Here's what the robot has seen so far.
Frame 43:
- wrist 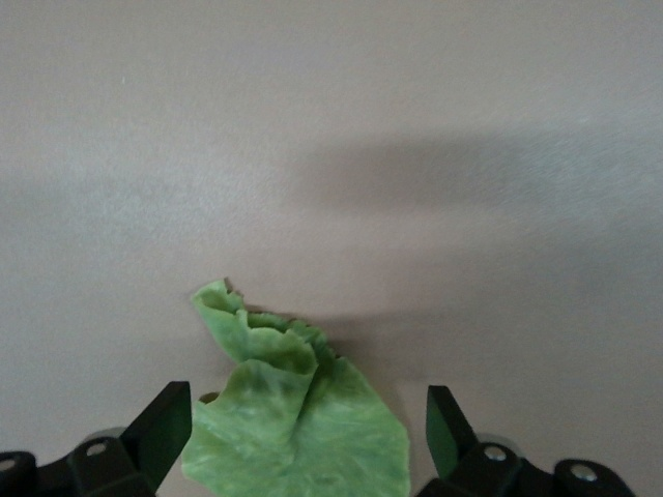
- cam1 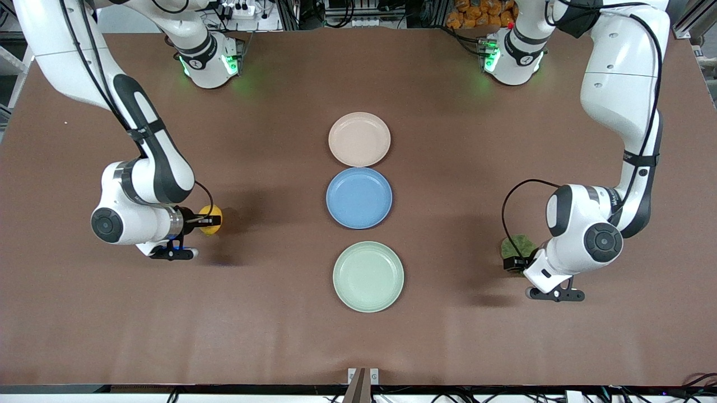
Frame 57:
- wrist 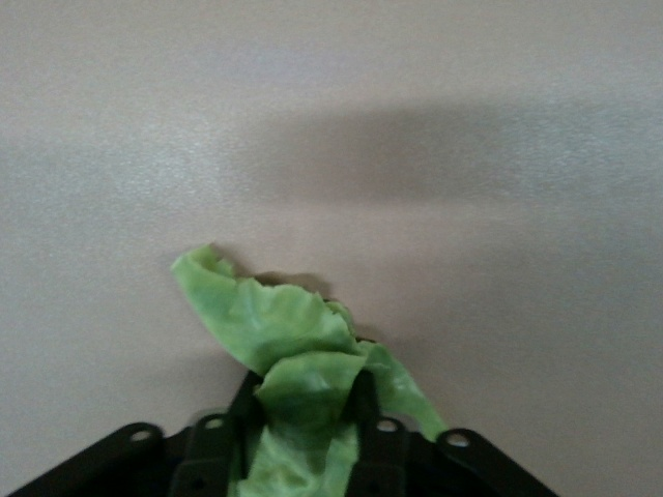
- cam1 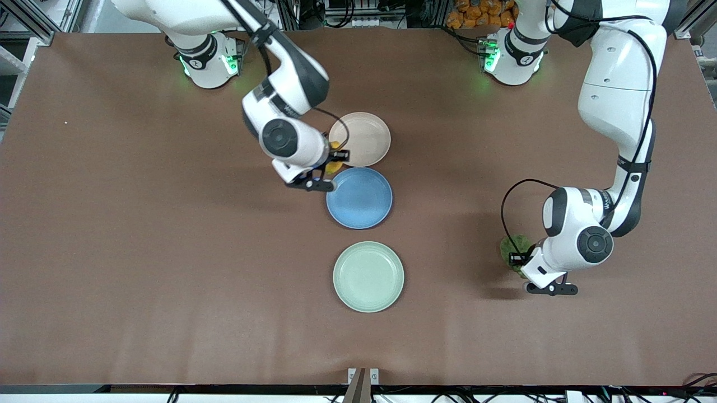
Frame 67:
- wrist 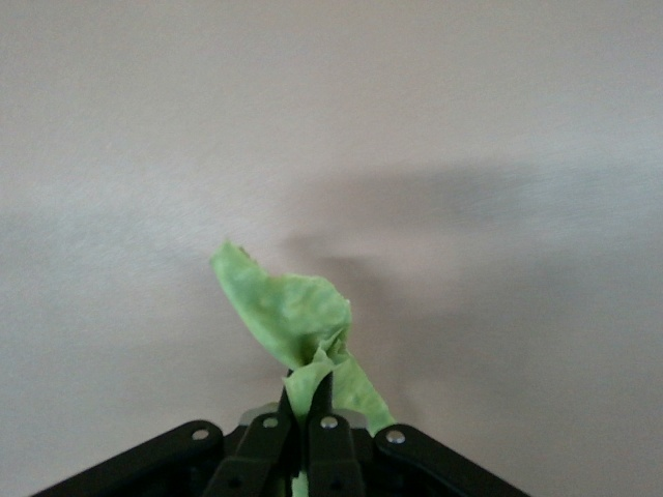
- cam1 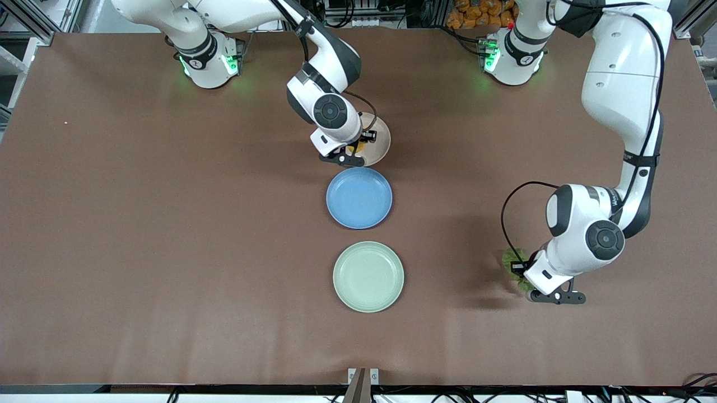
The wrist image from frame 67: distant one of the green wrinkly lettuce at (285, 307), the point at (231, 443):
the green wrinkly lettuce at (285, 307)
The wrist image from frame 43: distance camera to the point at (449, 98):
0.177 m
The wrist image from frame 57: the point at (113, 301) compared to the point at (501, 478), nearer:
the point at (501, 478)
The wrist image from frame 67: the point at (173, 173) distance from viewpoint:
0.203 m
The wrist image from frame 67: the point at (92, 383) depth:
0.213 m
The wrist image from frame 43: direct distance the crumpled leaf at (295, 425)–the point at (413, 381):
0.062 m
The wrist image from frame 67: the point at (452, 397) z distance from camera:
0.216 m
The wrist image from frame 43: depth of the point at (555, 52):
0.173 m
